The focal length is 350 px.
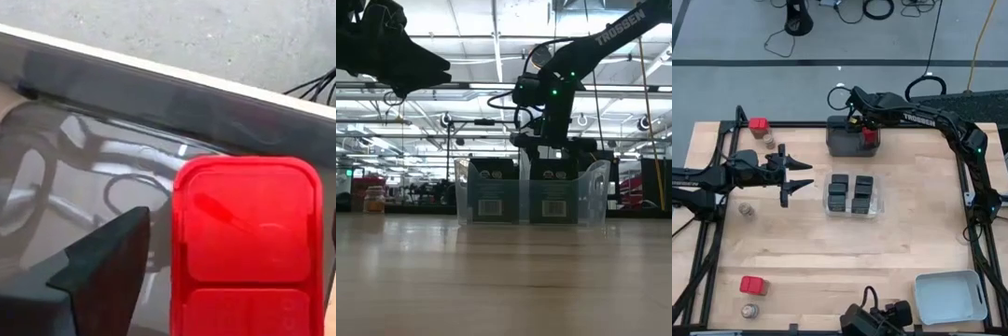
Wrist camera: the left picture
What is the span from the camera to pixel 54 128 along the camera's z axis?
208 millimetres

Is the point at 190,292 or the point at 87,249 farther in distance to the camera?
the point at 190,292

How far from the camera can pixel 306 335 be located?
0.319ft

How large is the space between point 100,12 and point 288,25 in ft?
2.00

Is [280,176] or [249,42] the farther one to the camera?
[249,42]

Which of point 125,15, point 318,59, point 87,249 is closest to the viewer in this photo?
point 87,249

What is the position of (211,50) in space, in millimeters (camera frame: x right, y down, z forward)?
(141, -375, 1102)

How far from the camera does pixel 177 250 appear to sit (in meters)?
0.10

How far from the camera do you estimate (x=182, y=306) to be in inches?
4.05

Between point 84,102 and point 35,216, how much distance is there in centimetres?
6.9

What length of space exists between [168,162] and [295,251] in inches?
4.21

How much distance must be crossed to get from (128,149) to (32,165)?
0.06m

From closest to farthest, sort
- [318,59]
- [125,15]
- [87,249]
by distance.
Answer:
1. [87,249]
2. [318,59]
3. [125,15]

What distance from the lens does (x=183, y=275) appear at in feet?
0.34

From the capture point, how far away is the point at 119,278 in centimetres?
8.1

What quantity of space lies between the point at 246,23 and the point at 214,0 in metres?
0.13

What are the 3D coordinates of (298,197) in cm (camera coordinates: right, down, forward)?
(3.9, 0.9, 10.1)

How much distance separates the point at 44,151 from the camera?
20.7cm

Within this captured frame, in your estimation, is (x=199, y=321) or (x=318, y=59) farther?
(x=318, y=59)

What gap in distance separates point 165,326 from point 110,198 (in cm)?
7.5

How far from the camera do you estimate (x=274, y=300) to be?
99mm

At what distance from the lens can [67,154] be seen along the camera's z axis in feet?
0.68

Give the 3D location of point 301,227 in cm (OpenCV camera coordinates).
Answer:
(3.9, 1.8, 10.0)
